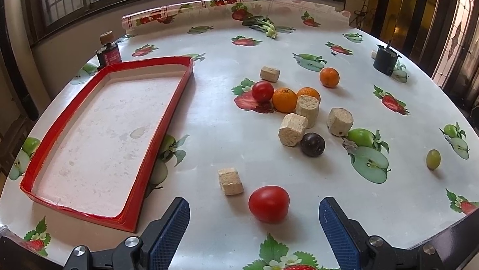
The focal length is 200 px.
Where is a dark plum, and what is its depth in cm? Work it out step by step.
Position in the image: (312, 144)
Edge pixels: (302, 138), (323, 152)
Size in the image = √((323 - 302)² + (152 - 138)²) = 25 px
Actual size ≈ 2.8 cm
Depth = focal length · actual size / size in the image = 200 · 2.8 / 25 = 22.4 cm
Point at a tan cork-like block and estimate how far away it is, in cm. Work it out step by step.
Position in the image: (231, 181)
Edge pixels: (225, 168), (235, 195)
Size in the image = √((235 - 225)² + (195 - 168)²) = 29 px
Actual size ≈ 2.5 cm
Depth = focal length · actual size / size in the image = 200 · 2.5 / 29 = 17.2 cm
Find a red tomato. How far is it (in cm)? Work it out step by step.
Position in the image: (269, 204)
Edge pixels: (248, 204), (289, 204)
Size in the image = 289 - 248 = 41 px
Actual size ≈ 3.4 cm
Depth = focal length · actual size / size in the image = 200 · 3.4 / 41 = 16.6 cm
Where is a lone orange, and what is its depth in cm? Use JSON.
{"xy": [329, 77], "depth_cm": 31.6}
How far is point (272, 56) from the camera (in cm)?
40.3
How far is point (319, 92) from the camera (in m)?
0.318
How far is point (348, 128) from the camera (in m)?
0.233
